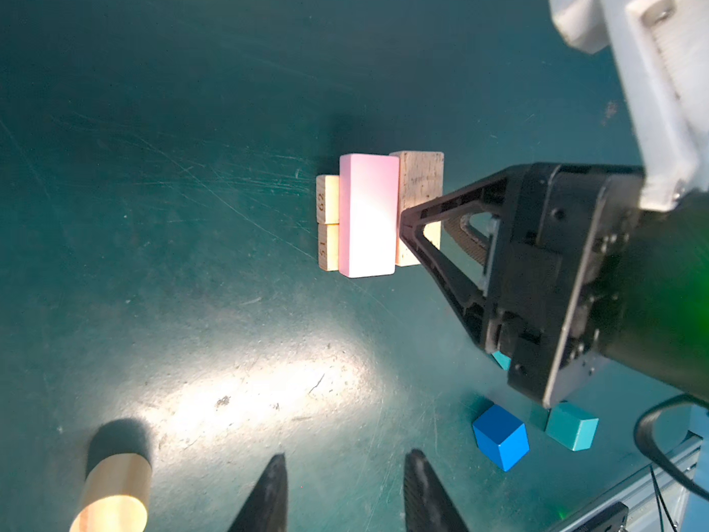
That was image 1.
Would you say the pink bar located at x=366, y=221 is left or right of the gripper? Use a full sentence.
With the gripper as reference, the pink bar located at x=366, y=221 sits to the right.

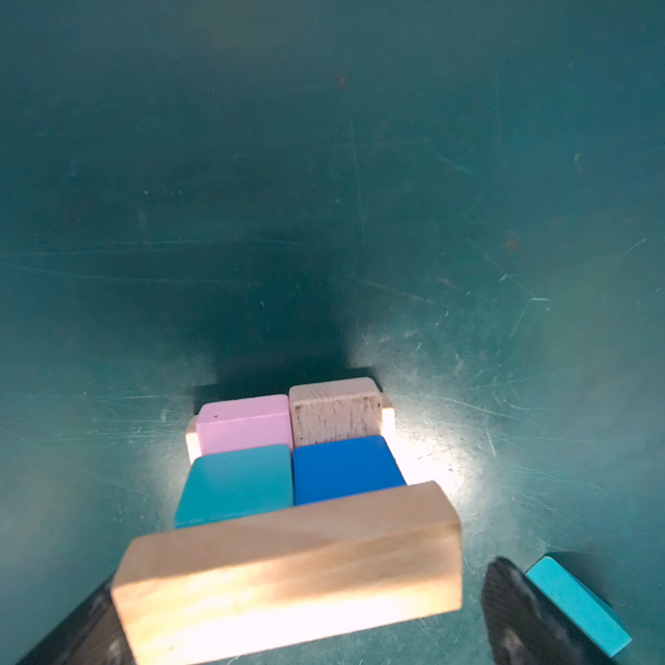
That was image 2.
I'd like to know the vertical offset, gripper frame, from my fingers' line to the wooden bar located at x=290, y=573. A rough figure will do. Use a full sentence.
In gripper coordinates, the vertical delta from the gripper's pointing axis to the wooden bar located at x=290, y=573 is 12 millimetres up.

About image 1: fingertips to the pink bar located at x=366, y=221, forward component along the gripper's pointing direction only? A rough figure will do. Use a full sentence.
The fingertips would draw level with the pink bar located at x=366, y=221 after a forward move of 111 millimetres.

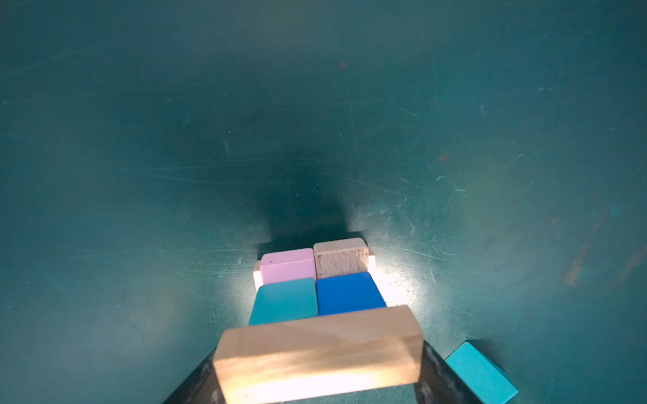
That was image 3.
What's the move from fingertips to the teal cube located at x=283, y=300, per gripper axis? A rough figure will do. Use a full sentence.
Relative to the jaws and in their own frame, the teal cube located at x=283, y=300 is 17 millimetres left, 7 millimetres up and 20 millimetres forward.

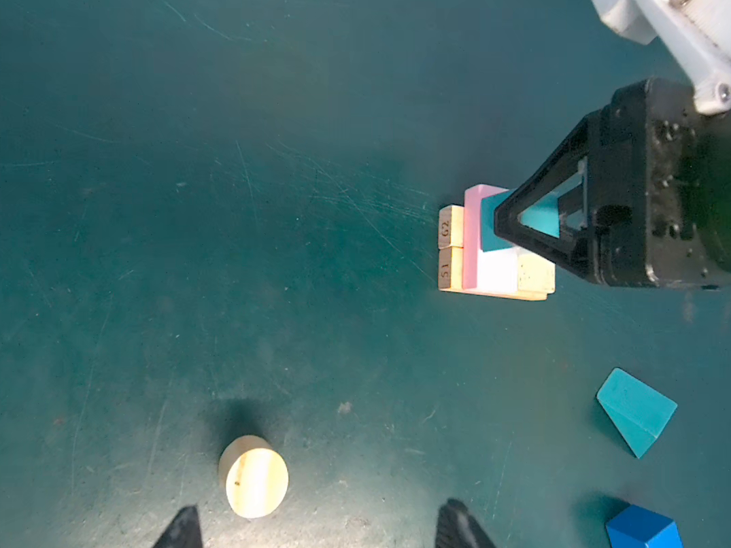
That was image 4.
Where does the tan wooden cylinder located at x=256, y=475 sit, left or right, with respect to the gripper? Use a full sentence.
From the hand's current position, the tan wooden cylinder located at x=256, y=475 is to the left.

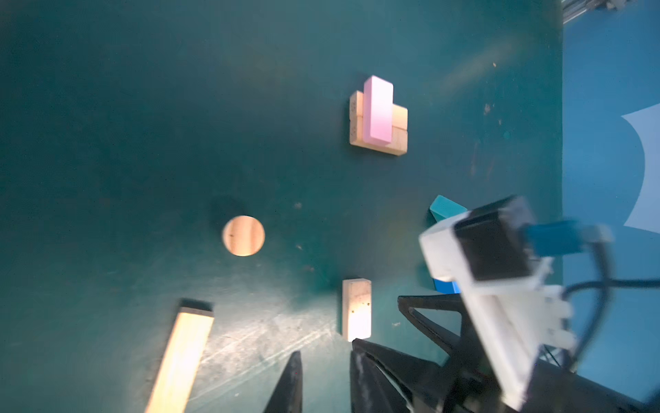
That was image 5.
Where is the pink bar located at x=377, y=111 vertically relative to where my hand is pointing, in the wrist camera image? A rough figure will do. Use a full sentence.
From the hand camera's perspective, the pink bar located at x=377, y=111 is offset from the gripper centerline by 78 millimetres up.

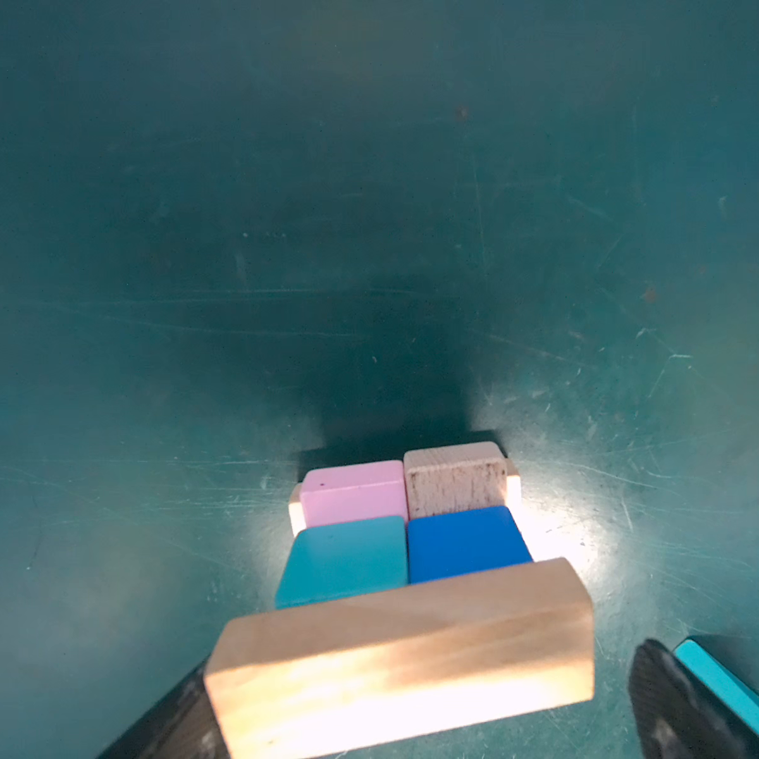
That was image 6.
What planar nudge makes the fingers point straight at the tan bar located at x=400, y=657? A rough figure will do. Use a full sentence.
The end effector points straight at the tan bar located at x=400, y=657 after shifting 6 millimetres left and 11 millimetres up.

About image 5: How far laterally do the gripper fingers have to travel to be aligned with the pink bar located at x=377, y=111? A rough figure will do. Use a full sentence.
To be in line with the pink bar located at x=377, y=111, the fingertips should slide 58 millimetres right.

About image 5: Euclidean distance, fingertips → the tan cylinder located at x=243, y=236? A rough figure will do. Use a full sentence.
The Euclidean distance from the gripper fingertips to the tan cylinder located at x=243, y=236 is 115 millimetres.

